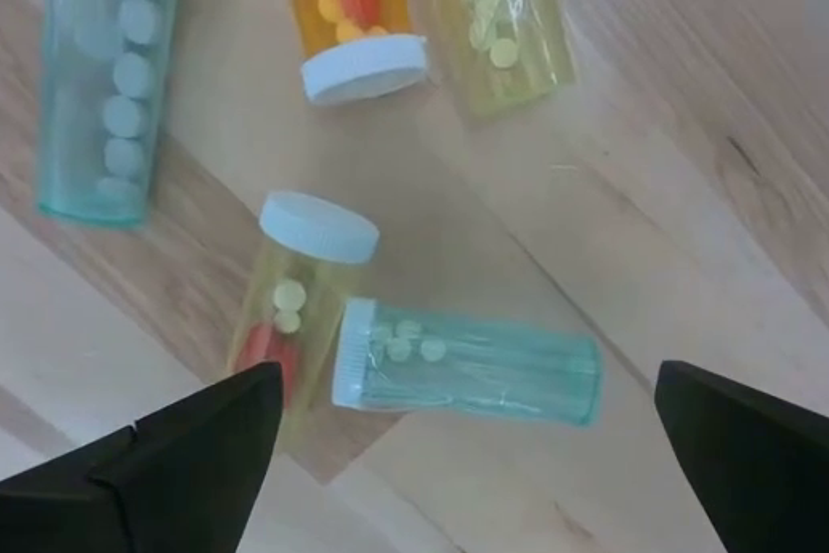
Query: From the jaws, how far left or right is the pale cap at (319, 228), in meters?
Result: 0.032 m left
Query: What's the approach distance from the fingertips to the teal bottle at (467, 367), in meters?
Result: 0.018 m
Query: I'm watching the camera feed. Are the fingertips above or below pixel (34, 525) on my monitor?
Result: above
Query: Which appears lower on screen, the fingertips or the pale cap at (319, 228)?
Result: the fingertips
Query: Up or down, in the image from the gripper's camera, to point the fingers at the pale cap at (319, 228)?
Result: up
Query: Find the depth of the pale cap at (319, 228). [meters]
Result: 0.110 m
